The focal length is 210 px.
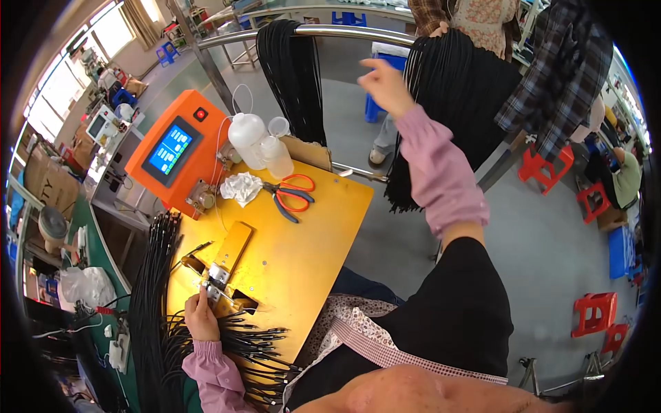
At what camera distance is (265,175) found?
0.471m

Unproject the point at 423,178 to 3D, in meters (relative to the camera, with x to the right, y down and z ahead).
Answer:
(0.129, -0.039, 0.282)

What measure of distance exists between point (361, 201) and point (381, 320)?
24.6 centimetres

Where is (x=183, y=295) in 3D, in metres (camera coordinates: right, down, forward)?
(-0.350, 0.211, 0.374)

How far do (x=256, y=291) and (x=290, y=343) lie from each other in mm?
120

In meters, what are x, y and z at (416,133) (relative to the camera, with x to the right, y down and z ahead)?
(0.119, -0.105, 0.276)

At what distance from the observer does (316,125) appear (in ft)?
2.685

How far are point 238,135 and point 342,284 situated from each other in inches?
19.17

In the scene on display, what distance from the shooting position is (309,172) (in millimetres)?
470

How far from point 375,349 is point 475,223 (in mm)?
247

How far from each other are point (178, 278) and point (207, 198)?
216 mm

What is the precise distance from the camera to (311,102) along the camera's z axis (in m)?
0.742

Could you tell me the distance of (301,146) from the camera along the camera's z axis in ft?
1.416

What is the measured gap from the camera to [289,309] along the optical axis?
1.162ft

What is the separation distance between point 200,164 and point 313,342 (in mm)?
495

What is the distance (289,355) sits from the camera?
31.6 centimetres

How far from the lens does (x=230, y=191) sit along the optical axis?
449 millimetres

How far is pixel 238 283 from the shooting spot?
378 mm
